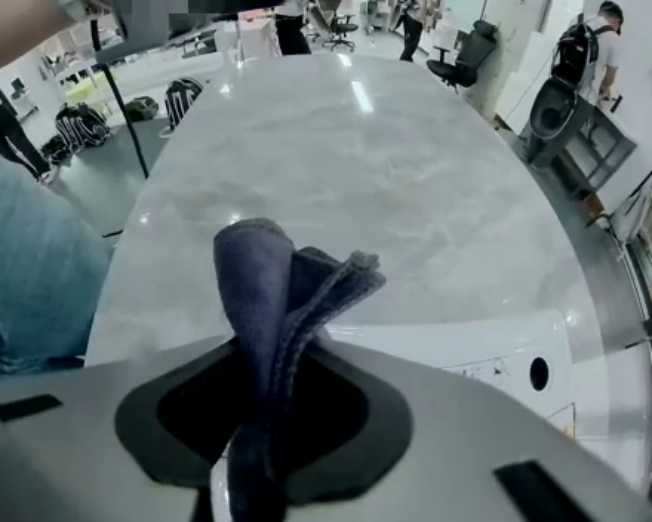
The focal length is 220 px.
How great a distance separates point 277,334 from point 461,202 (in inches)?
12.33

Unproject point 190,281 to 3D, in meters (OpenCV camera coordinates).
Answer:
(-0.138, 0.024, 0.207)

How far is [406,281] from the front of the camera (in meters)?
0.237

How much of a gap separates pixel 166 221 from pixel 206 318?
140 millimetres

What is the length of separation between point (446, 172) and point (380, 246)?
0.185 metres

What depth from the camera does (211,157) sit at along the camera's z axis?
28.8 centimetres

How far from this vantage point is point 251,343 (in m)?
0.085

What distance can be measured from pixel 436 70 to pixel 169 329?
3368 mm

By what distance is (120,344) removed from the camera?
6.53 inches

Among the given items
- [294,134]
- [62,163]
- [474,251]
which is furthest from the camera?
[62,163]

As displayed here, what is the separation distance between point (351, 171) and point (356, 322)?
0.198 m

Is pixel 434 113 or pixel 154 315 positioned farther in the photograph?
pixel 434 113

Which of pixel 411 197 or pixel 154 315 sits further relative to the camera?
pixel 411 197

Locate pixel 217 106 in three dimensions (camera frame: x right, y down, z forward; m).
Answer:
(-0.214, -0.322, 0.362)

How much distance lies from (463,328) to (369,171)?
0.221 m

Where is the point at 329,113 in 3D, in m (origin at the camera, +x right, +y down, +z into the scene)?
(0.018, -0.268, 0.366)

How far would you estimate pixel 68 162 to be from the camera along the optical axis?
1.190 m

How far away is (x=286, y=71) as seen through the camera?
18.01 inches

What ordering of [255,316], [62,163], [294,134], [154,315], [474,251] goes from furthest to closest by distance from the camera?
[62,163]
[294,134]
[474,251]
[154,315]
[255,316]

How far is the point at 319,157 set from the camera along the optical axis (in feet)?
1.003

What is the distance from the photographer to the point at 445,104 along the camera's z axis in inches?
17.17

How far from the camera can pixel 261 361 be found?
8.5cm

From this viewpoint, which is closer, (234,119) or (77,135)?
(234,119)
